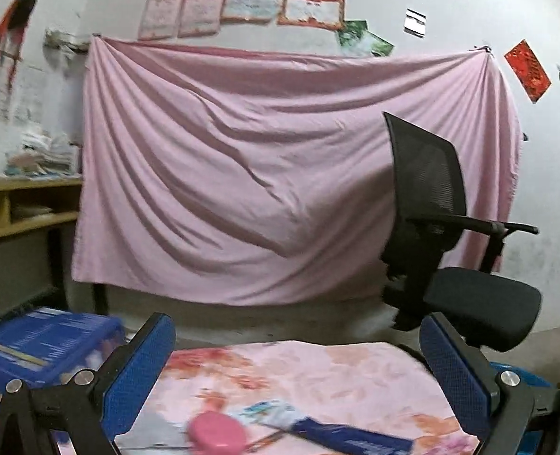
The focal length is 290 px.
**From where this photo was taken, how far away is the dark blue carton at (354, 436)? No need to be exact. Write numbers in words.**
Twenty-two centimetres

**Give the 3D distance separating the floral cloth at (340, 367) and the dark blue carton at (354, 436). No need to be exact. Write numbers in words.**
Fourteen centimetres

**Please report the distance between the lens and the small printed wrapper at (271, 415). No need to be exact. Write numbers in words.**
Twenty-seven centimetres

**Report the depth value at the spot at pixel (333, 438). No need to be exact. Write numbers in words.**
Twenty-two centimetres

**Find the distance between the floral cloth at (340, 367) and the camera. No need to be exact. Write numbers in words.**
Thirty-six centimetres

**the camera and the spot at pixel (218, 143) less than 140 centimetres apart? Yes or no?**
Yes

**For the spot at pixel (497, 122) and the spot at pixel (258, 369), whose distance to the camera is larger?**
The spot at pixel (497, 122)

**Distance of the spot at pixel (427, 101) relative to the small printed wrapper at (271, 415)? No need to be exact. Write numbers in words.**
One hundred twenty-five centimetres

